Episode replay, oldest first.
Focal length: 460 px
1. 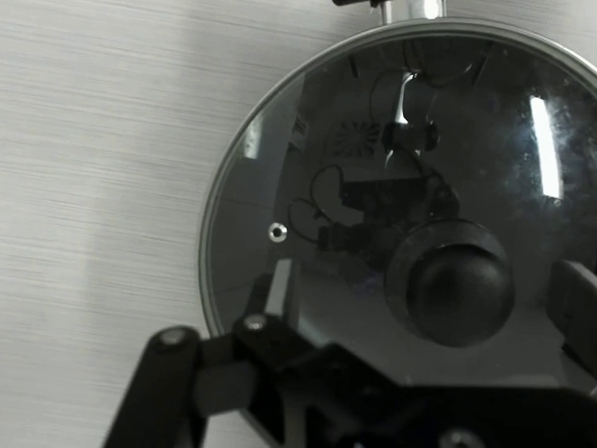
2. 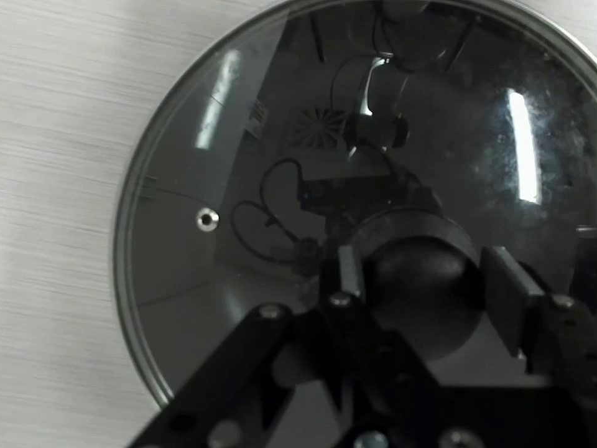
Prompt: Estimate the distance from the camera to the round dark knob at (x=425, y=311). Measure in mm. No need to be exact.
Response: 161 mm

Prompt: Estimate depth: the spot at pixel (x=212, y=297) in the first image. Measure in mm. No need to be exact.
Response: 254 mm

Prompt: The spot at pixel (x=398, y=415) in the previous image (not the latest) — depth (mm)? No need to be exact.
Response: 78 mm

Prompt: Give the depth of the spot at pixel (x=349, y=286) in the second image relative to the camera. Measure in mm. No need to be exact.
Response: 132 mm

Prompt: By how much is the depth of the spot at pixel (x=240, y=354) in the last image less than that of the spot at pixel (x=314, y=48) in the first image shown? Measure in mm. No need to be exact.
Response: 226 mm

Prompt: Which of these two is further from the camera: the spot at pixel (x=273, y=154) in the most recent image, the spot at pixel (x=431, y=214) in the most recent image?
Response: the spot at pixel (x=273, y=154) in the most recent image

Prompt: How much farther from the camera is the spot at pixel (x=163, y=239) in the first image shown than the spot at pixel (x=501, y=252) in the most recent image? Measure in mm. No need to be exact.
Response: 211 mm

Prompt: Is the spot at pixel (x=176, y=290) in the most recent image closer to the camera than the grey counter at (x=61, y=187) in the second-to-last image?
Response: yes

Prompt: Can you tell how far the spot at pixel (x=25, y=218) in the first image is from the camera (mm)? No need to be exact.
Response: 370 mm

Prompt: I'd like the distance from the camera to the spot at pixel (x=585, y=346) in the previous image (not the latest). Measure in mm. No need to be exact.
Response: 131 mm

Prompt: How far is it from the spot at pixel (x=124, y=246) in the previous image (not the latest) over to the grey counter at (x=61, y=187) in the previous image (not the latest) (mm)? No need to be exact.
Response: 63 mm

